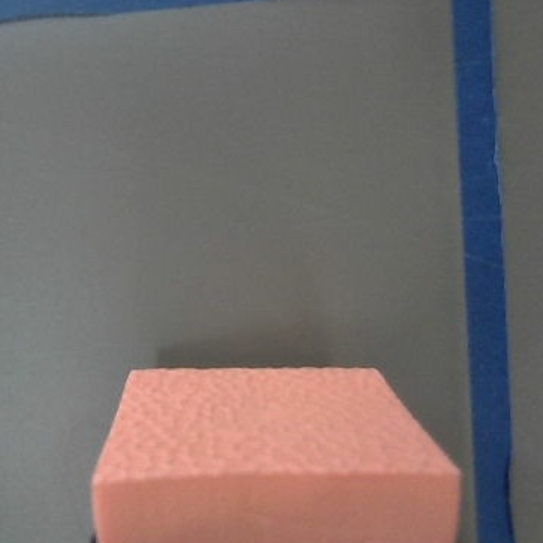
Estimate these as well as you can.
Please tell me how far I should go up or down in the gripper frame to center on the orange block. Report lengths in meters.
=> up: 0.026
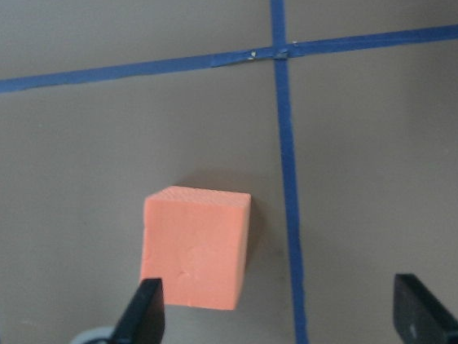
Please tell me how far I should go up or down in the gripper frame to center on the orange block. Report lengths in meters.
=> up: 0.007
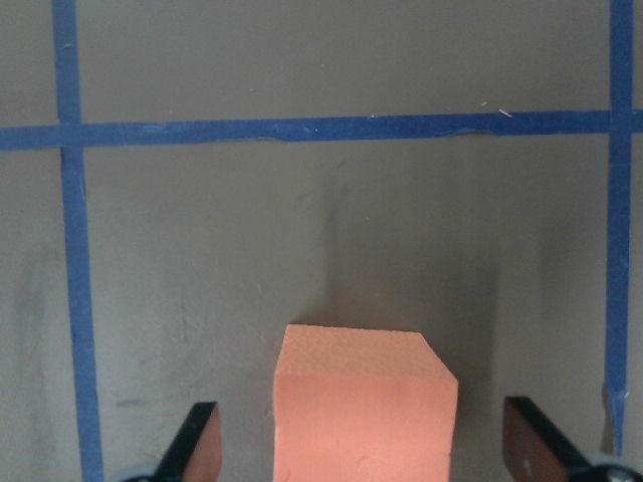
Please tell me how far I should go up or down in the gripper frame to center on the orange block. Report lengths in meters.
=> up: 0.009
